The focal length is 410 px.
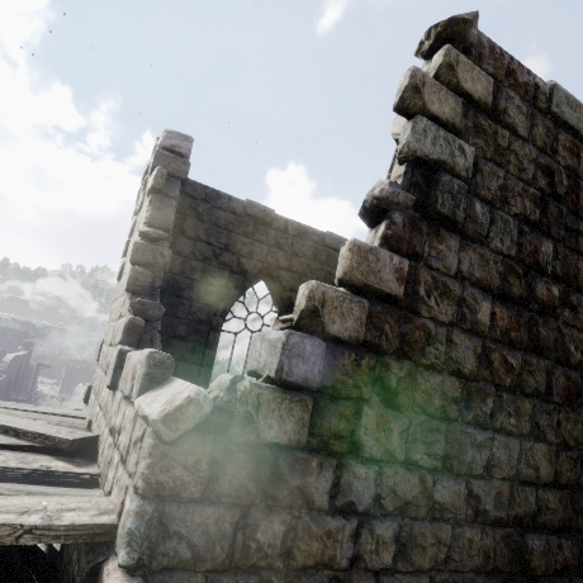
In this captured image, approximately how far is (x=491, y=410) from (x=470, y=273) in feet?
4.20

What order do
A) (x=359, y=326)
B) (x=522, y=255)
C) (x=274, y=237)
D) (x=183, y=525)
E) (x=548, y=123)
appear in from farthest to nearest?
(x=274, y=237), (x=548, y=123), (x=522, y=255), (x=359, y=326), (x=183, y=525)

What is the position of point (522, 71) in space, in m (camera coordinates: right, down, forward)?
(2.32, -2.21, 4.53)

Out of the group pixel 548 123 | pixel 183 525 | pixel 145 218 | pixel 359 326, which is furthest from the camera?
pixel 145 218

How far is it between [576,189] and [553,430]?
2618 mm

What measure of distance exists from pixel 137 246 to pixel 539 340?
5190 mm

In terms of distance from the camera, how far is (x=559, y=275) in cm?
456

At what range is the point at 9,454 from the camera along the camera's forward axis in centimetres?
371

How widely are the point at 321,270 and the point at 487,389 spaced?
20.4 ft

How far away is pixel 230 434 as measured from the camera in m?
2.55

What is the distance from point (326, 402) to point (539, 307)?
106 inches

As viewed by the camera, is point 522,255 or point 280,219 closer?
point 522,255

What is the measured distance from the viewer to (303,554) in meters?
2.77

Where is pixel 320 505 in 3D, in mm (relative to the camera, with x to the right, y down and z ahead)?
(201, 1557, 2872)

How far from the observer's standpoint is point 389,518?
10.4 feet

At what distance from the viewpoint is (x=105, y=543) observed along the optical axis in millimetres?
2545

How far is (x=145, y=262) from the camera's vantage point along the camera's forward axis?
5.97m

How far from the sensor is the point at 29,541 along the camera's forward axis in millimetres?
2279

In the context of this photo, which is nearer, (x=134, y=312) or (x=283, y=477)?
(x=283, y=477)

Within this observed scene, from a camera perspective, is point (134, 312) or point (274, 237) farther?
point (274, 237)

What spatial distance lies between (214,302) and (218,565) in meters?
6.26

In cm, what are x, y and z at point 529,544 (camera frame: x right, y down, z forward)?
(222, 239, 386)

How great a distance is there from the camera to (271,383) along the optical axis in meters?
2.78
